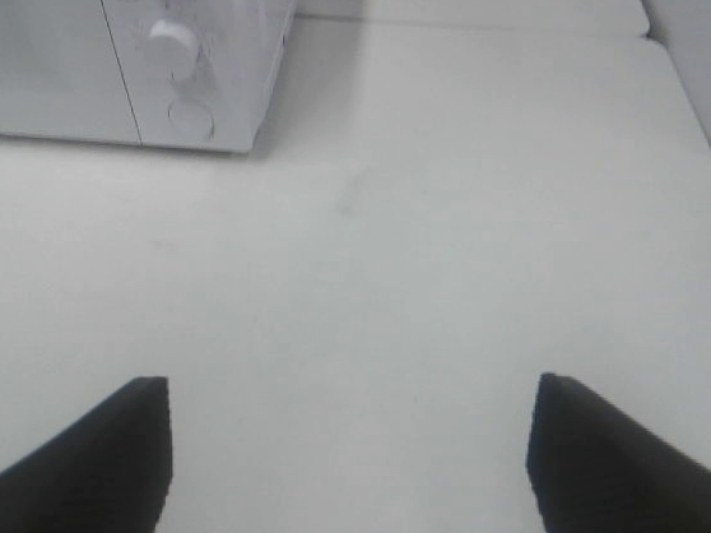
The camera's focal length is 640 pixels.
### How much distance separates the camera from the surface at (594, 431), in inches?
Roughly 3.8 in from the viewpoint.

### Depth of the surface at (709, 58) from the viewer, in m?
Around 0.592 m.

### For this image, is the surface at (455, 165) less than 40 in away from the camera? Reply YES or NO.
YES.

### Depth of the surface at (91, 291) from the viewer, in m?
Roughly 0.451 m.

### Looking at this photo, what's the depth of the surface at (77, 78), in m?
Its depth is about 0.486 m.

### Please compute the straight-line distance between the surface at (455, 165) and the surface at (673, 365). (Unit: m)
Approximately 0.230 m.

